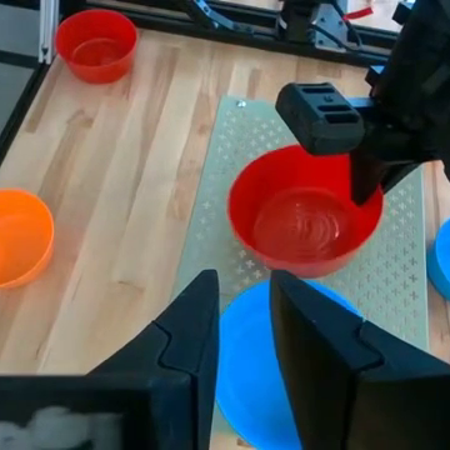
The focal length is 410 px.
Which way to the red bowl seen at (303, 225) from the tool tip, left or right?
Pretty sure it's right.
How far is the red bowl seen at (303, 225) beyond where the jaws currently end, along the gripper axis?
23.6 cm forward.
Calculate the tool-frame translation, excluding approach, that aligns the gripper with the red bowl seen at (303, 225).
It's 6.6 cm right and 7.0 cm down in the gripper's frame.
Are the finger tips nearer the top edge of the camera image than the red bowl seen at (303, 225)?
No.
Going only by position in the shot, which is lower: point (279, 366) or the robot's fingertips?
In the shot, point (279, 366) appears lower than the robot's fingertips.
